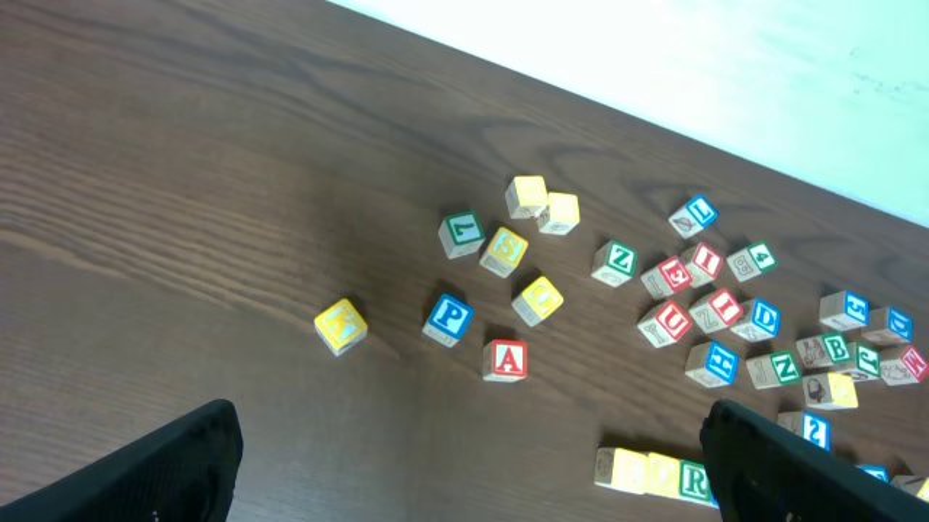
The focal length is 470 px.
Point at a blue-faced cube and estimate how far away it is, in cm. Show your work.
Position in the image: (446, 325)
Endpoints: (438, 342), (459, 302)
Apparent size = √((459 - 438)² + (342 - 302)²) = 45 px
Actual size ≈ 3.7 cm
Distance = focal length · actual size / apparent size = 470 · 3.7 / 45 = 38.6 cm
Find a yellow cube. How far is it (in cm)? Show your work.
Position in the image: (340, 324)
Endpoints: (329, 309), (354, 345)
Apparent size = √((354 - 329)² + (345 - 309)²) = 44 px
Actual size ≈ 3.4 cm
Distance = focal length · actual size / apparent size = 470 · 3.4 / 44 = 36.3 cm
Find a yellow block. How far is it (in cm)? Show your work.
Position in the image: (662, 486)
Endpoints: (662, 494), (664, 455)
Apparent size = √((664 - 662)² + (494 - 455)²) = 39 px
Actual size ≈ 3.0 cm
Distance = focal length · actual size / apparent size = 470 · 3.0 / 39 = 36.2 cm
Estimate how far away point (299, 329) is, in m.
0.382
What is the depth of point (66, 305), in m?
0.347
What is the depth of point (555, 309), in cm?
41.1
